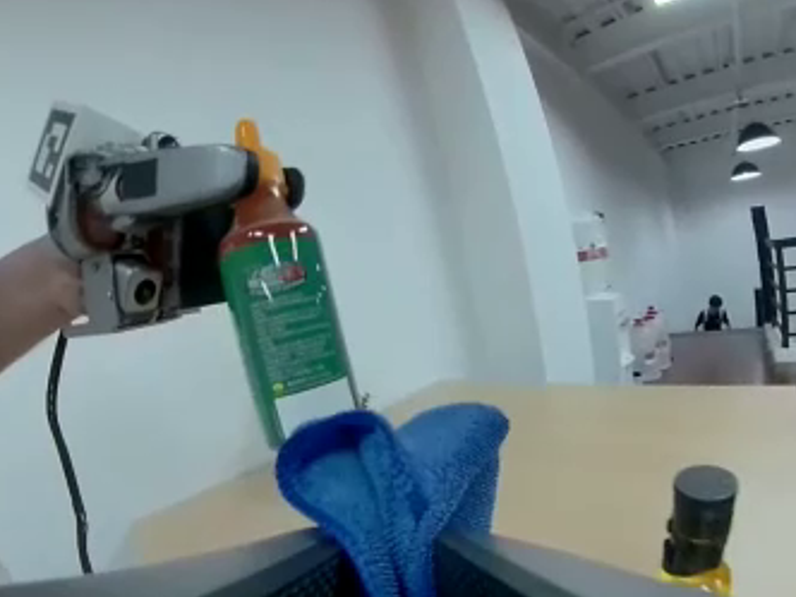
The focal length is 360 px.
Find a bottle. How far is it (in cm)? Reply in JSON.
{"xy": [274, 257], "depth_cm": 15.3}
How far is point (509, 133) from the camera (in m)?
1.22
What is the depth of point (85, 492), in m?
0.59
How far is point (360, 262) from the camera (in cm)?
108.9
